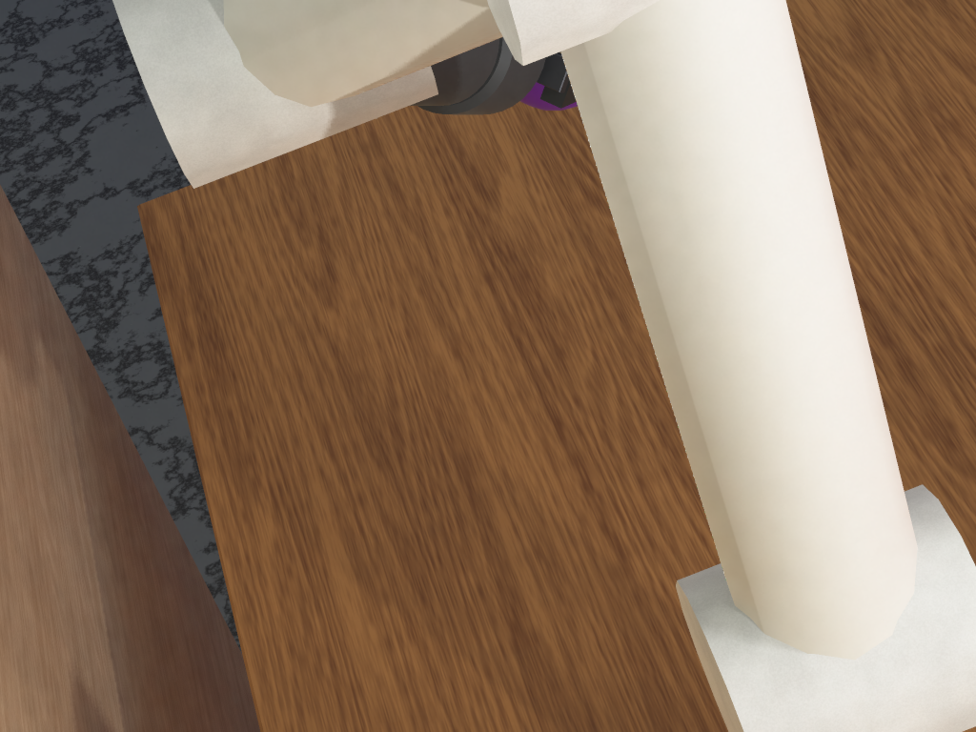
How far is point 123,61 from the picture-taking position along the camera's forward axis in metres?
3.150

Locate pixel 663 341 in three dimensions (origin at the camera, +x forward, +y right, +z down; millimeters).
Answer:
(848, 64, -9)

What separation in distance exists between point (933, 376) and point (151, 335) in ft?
4.887

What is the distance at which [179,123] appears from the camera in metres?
0.937

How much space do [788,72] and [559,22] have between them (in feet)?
0.312

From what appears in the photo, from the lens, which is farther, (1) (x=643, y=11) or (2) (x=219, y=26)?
(2) (x=219, y=26)

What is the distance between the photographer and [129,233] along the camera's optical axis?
2843mm

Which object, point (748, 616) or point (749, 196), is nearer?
point (749, 196)

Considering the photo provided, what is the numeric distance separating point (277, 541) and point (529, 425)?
6.44 inches

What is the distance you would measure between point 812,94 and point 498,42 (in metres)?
0.513

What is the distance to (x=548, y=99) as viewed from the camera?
3.750 feet

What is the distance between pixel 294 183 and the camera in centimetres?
164.8

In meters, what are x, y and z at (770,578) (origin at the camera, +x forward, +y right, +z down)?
(0.904, 0.109, 0.082)

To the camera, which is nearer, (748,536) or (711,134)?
(711,134)

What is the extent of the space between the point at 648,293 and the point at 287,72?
0.182 metres

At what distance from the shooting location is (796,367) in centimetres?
83.7

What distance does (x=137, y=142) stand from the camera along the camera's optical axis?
2990 mm

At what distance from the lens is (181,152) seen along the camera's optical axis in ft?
3.107

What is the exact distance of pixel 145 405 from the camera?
258.4 cm

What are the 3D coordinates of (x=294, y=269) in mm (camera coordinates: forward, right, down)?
(1573, -130, -65)

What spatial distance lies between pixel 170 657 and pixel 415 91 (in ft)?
2.410
